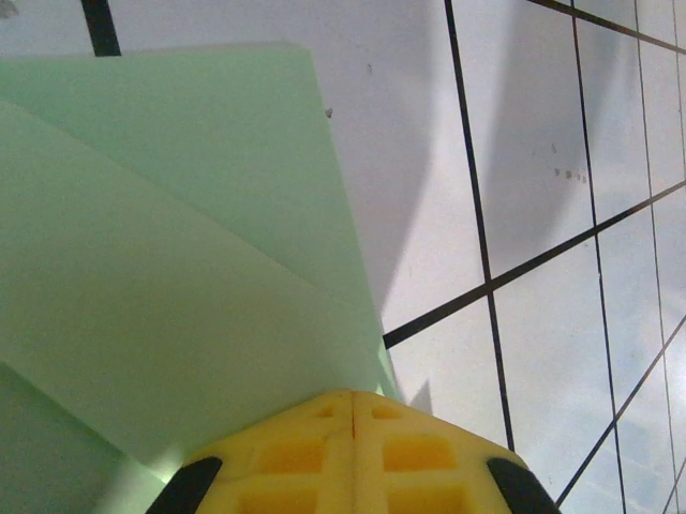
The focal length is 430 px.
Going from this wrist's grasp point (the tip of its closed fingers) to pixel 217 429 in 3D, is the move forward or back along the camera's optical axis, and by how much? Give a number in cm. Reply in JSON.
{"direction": "back", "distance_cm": 2.0}

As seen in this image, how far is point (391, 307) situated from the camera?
0.109m

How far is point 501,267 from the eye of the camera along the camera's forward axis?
145 millimetres

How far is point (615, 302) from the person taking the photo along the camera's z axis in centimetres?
22.0

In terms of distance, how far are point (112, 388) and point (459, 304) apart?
0.096 metres

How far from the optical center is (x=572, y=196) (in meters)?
0.185

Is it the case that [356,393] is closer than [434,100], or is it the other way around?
[356,393]

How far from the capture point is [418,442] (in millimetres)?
72

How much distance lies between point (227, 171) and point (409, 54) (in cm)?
6.6

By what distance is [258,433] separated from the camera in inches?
2.84

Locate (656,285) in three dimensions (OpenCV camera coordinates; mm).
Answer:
(204, 17, 272)

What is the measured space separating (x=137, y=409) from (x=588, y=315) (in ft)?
0.643

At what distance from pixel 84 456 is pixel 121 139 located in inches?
1.95

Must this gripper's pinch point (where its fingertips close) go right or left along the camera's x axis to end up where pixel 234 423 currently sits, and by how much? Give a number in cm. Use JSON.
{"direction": "left", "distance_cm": 2.1}

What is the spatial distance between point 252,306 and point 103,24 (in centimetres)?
5.2

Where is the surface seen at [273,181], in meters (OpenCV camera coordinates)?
(-0.014, -0.016, 0.087)

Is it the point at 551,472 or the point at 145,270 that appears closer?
the point at 145,270

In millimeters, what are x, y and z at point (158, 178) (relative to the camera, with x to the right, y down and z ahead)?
(-31, -14, 72)

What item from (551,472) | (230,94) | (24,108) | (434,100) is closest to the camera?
(24,108)

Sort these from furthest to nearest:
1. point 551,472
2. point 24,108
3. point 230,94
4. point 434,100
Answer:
point 551,472 → point 434,100 → point 230,94 → point 24,108

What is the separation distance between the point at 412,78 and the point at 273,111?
0.048 meters

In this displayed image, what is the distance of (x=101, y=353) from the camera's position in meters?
0.063

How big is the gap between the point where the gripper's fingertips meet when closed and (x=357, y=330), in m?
0.018

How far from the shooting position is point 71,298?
61 mm

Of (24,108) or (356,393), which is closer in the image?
(24,108)

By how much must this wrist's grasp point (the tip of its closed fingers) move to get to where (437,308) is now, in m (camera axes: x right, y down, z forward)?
(0.026, -0.020, 0.028)

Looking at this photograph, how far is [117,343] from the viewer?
64mm
